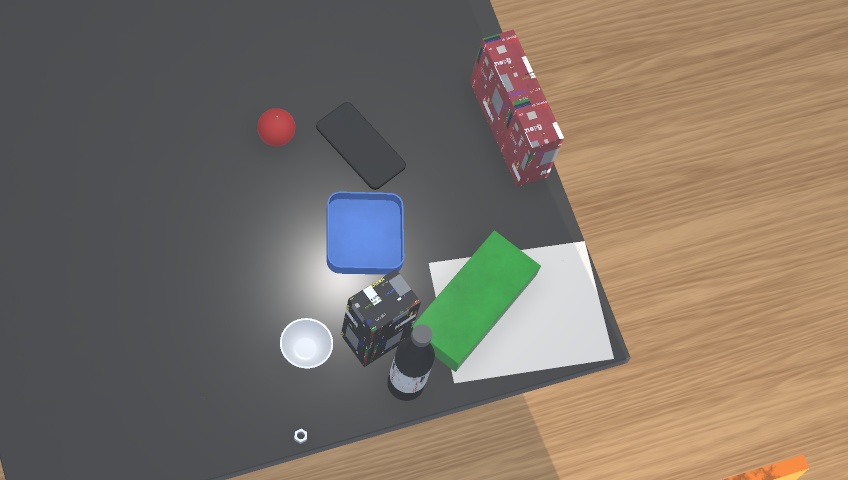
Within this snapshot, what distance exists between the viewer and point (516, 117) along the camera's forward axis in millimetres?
2851

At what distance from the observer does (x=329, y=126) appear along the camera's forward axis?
9.693ft

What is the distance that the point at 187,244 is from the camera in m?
2.85

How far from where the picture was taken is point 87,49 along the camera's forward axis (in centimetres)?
296.7

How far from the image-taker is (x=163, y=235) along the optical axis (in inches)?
112.19

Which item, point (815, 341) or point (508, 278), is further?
point (815, 341)

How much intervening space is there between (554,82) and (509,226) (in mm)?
930

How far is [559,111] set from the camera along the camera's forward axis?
12.351ft

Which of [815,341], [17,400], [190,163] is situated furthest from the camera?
[815,341]

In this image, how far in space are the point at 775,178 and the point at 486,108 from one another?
1018 mm

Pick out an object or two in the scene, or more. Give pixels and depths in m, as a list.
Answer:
- box (515, 108): 2.847 m
- bowl (306, 343): 2.801 m

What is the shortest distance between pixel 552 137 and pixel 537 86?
0.10m

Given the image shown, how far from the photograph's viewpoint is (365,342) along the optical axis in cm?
271.7

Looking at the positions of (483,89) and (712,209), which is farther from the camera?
(712,209)

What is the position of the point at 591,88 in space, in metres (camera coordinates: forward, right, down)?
(3.796, 0.365, -0.330)

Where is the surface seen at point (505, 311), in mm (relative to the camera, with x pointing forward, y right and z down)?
(2855, 134, 117)

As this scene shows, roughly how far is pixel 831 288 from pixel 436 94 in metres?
1.12

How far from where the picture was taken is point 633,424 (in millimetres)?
3502
